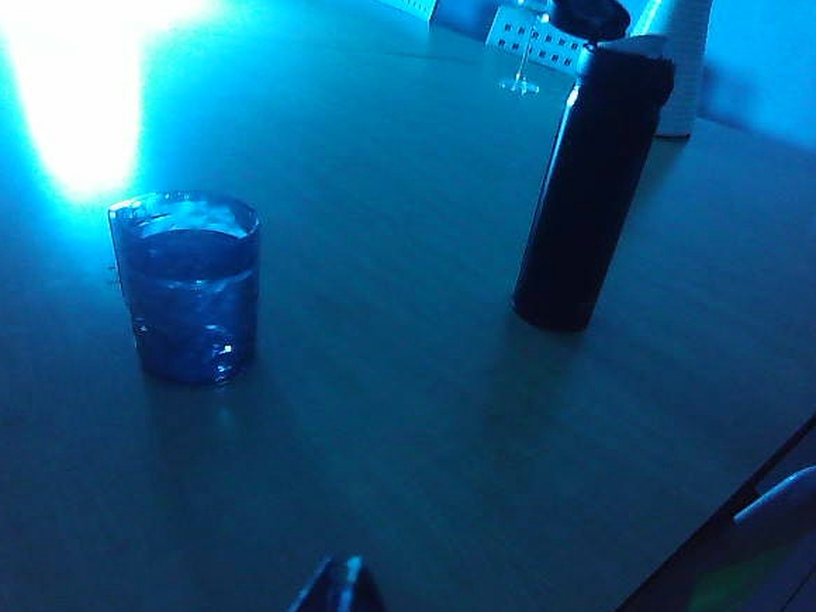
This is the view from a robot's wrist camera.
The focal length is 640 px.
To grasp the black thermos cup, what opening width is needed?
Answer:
61 millimeters or so.
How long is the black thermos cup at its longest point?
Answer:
Roughly 214 millimeters.
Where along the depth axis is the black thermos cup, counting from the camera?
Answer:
Around 414 millimeters.
